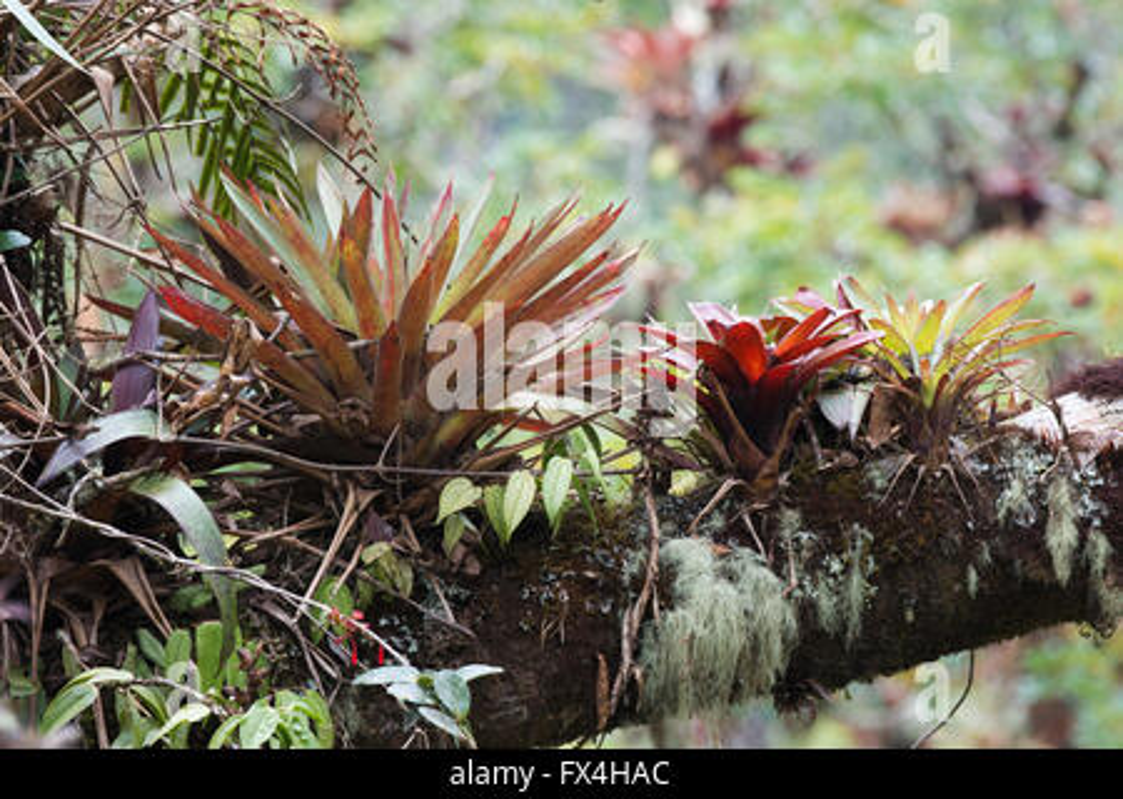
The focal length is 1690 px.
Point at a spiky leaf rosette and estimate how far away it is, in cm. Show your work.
Location: (395, 310)
Opposite edges: (165, 295), (605, 310)
Size in pixels = √((605 − 165)² + (310 − 295)²) = 440 px
True size ≈ 43.4 cm
Distance from the camera = focal length × true size ÷ size in pixels = 1690 × 43.4 ÷ 440 = 166.7 cm
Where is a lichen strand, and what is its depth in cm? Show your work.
Location: (714, 630)
Opposite edges: (682, 715), (747, 550)
Size in pixels = √((747 − 682)² + (715 − 550)²) = 177 px
True size ≈ 17.4 cm
Distance from the camera = focal length × true size ÷ size in pixels = 1690 × 17.4 ÷ 177 = 166.1 cm
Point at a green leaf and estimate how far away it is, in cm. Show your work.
Location: (198, 540)
Opposite edges: (163, 475), (233, 650)
Size in pixels = √((233 − 163)² + (650 − 475)²) = 188 px
True size ≈ 16.8 cm
Distance from the camera = focal length × true size ÷ size in pixels = 1690 × 16.8 ÷ 188 = 151.0 cm
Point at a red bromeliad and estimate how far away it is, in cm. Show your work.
Location: (757, 375)
Opposite edges: (702, 410), (854, 310)
Size in pixels = √((854 − 702)² + (410 − 310)²) = 182 px
True size ≈ 18.7 cm
Distance from the camera = focal length × true size ÷ size in pixels = 1690 × 18.7 ÷ 182 = 173.6 cm
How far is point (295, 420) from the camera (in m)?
1.671
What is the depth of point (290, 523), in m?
1.665
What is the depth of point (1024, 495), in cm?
174.2
